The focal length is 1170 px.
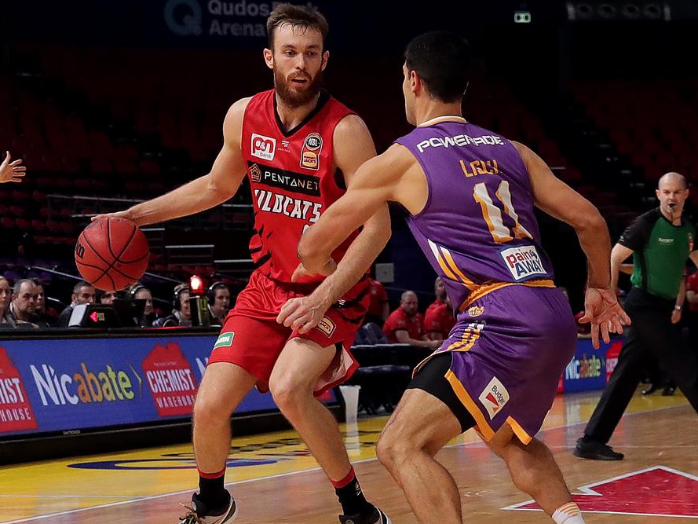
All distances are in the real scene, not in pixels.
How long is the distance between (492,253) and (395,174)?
0.42 m

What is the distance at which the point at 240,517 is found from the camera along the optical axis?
6.28 metres

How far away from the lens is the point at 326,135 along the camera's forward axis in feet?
16.0

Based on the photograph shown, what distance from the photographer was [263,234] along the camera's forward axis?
16.4 ft

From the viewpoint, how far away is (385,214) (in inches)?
174

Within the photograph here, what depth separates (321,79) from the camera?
16.3ft

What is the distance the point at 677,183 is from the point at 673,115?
21679 mm

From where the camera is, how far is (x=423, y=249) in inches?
166

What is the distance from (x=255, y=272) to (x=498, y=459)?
443cm

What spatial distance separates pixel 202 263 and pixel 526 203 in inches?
661

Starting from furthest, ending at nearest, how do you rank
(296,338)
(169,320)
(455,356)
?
(169,320) → (296,338) → (455,356)

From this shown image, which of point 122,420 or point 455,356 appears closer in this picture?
point 455,356

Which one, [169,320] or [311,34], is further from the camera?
[169,320]

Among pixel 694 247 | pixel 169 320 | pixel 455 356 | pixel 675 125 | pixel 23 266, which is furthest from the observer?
pixel 675 125

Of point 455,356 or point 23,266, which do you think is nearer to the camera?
point 455,356

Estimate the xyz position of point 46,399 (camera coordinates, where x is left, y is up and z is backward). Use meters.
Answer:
(2.48, -1.13, -9.52)

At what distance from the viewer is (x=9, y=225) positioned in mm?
18682

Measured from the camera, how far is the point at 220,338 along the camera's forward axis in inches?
195

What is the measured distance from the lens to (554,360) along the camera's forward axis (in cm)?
396

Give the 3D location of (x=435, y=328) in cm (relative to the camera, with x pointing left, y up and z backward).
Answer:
(-112, -87, -1528)

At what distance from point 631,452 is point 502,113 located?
20368 millimetres

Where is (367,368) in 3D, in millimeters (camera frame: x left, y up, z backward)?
(-207, -1221, -13529)

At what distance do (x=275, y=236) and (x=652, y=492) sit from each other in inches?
129
